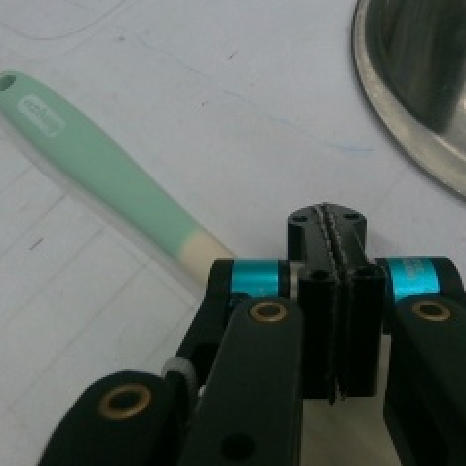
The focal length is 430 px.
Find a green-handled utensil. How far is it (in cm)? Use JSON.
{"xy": [66, 135], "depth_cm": 13.9}
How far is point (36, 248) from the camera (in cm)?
12.2
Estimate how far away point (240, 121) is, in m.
0.132
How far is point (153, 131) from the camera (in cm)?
13.6
